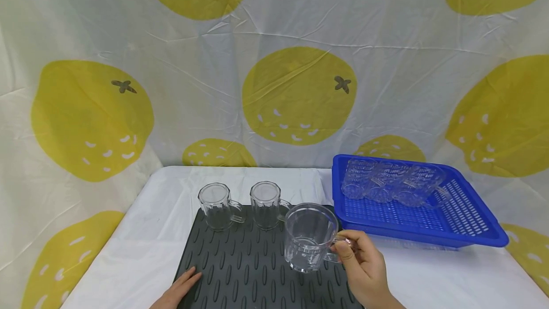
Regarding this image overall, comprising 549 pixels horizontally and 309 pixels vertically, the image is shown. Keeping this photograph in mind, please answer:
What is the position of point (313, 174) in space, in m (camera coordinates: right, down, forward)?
(0.135, 0.077, 0.725)

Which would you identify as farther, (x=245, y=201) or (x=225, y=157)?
(x=225, y=157)

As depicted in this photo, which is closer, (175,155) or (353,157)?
(353,157)

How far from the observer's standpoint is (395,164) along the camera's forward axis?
59.7 centimetres

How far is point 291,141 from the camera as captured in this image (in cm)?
68.3

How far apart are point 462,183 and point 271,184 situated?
50.5 centimetres

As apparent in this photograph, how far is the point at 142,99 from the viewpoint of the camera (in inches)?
24.46

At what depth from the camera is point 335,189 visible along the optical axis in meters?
0.542

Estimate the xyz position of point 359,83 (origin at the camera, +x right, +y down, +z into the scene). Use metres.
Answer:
(0.227, -0.211, 0.556)

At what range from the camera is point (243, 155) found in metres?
0.743

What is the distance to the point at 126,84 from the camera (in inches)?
22.04

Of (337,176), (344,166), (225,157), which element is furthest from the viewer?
(225,157)

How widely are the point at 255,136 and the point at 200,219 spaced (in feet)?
1.053

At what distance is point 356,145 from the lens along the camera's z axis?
0.704 metres

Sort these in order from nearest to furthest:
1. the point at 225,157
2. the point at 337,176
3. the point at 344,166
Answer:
the point at 337,176 < the point at 344,166 < the point at 225,157

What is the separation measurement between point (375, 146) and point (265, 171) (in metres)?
0.397

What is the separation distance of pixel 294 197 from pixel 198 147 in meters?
0.376

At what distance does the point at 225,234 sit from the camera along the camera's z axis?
543mm

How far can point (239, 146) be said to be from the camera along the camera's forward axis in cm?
71.6

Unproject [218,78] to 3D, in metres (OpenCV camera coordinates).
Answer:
(-0.150, -0.225, 0.545)

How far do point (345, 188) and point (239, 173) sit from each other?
358 millimetres

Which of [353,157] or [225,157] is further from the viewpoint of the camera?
[225,157]

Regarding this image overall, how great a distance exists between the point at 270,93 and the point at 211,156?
0.335 m
